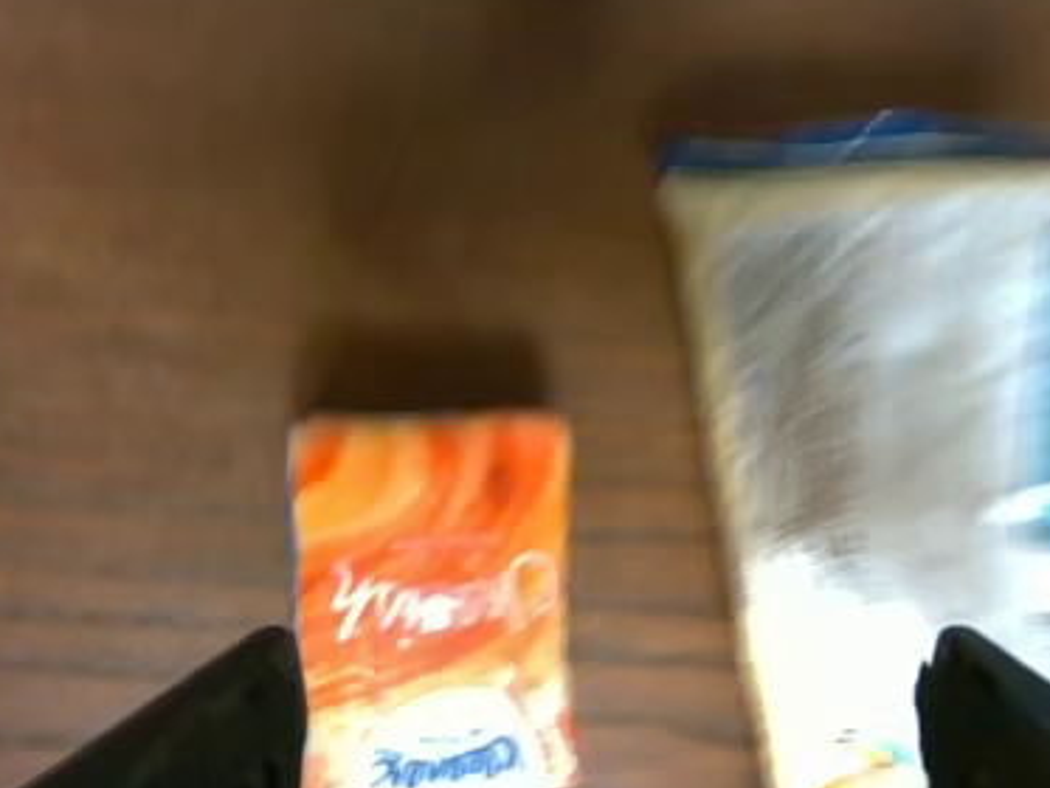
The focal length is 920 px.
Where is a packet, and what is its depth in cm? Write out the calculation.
Position in the image: (426, 493)
Opposite edges: (297, 623), (564, 616)
Size in pixels = sqrt((564 - 297)^2 + (623 - 616)^2) = 267 px
Physical size ≈ 4.7 cm
Distance = focal length * physical size / size in pixels = 920 * 4.7 / 267 = 16.2 cm
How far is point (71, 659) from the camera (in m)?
0.18
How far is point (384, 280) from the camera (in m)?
0.19
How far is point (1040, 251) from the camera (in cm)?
15.4
